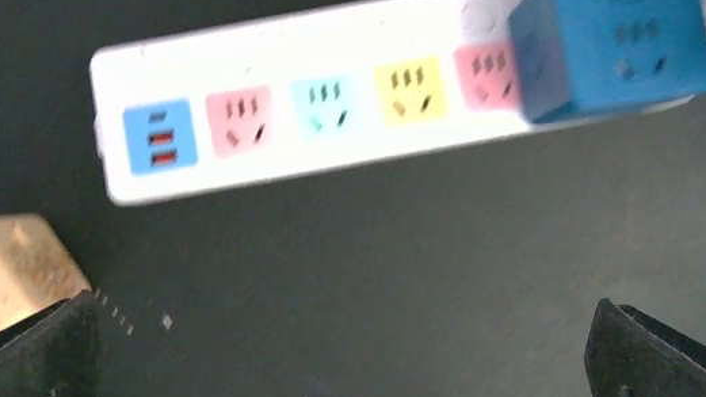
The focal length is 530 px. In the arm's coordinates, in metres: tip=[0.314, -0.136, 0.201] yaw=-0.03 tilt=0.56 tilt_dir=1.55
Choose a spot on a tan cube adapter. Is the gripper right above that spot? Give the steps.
Tan cube adapter: at (3, 267)
Going straight down, the gripper lands at: (350, 252)
Offset right in the picture: about -0.153 m
Offset up in the picture: about -0.005 m
Picture right, in the arm's axes = (cos(yaw), sin(yaw)) = (cos(-0.03), sin(-0.03)) = (1.000, -0.030)
Picture up, in the arm's axes = (-sin(yaw), cos(yaw)) = (0.030, 1.000)
Move = offset right * picture right + offset up * picture up = -0.153 * (1.000, -0.030) + (-0.005) * (0.030, 1.000) = (-0.153, 0.000) m
Goal = tip + move = (0.314, -0.136) + (-0.153, 0.000) = (0.161, -0.136) m
Length of the move = sqrt((-0.153)^2 + 0.000^2) = 0.153 m
Lined up (within 0.02 m)? 0.153 >= 0.02, so no
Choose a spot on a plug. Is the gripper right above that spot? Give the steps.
Plug: at (610, 39)
Going straight down, the gripper lands at: (350, 252)
Offset right in the picture: about 0.100 m
Offset up in the picture: about 0.088 m
Picture right, in the arm's axes = (cos(yaw), sin(yaw)) = (cos(-0.03), sin(-0.03)) = (1.000, -0.030)
Picture up, in the arm's axes = (-sin(yaw), cos(yaw)) = (0.030, 1.000)
Move = offset right * picture right + offset up * picture up = 0.100 * (1.000, -0.030) + 0.088 * (0.030, 1.000) = (0.103, 0.085) m
Goal = tip + move = (0.314, -0.136) + (0.103, 0.085) = (0.417, -0.051) m
Length of the move = sqrt(0.103^2 + 0.085^2) = 0.134 m
Lined up (within 0.02 m)? 0.134 >= 0.02, so no
